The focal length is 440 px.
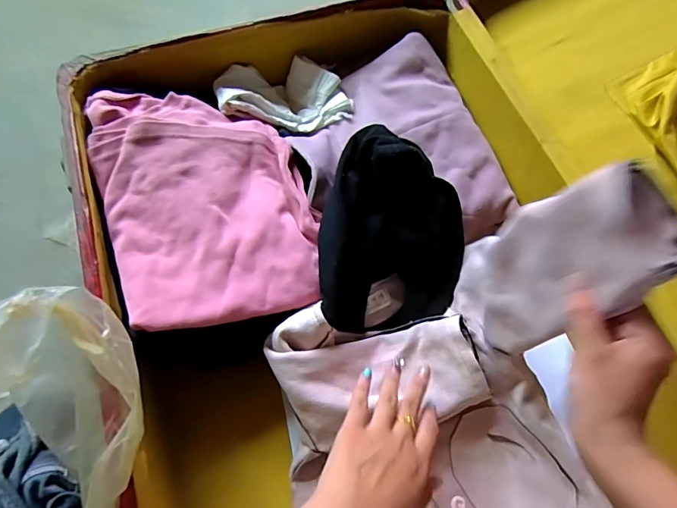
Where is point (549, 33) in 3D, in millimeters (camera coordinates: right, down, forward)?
(298, -311, 625)

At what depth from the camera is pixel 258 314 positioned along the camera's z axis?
42.7cm

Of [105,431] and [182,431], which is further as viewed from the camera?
[182,431]

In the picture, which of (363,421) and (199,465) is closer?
(363,421)

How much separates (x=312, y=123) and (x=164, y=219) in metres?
0.232

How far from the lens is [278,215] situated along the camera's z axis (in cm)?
46.8

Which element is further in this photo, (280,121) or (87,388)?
(280,121)

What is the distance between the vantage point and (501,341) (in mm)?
408

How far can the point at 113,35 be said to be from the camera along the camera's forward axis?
0.684 metres

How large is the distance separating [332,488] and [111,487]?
0.540ft

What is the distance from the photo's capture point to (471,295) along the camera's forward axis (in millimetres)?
459

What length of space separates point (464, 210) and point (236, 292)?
10.79 inches

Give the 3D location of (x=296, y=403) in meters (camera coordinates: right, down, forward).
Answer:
(-0.042, 0.148, 0.433)

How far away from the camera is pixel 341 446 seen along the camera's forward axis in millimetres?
340

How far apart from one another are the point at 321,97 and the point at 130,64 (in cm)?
23.2

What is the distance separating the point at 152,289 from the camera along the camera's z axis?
0.407 m

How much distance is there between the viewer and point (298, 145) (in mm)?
510

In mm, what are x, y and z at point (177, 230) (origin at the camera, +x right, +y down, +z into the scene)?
(-163, -23, 443)

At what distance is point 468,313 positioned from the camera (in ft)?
1.512

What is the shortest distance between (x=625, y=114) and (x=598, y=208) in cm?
33.2

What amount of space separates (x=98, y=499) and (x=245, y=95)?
1.442ft

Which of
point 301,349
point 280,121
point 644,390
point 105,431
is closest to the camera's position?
point 644,390

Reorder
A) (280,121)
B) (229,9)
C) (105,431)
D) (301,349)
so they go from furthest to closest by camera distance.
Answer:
(229,9)
(280,121)
(301,349)
(105,431)
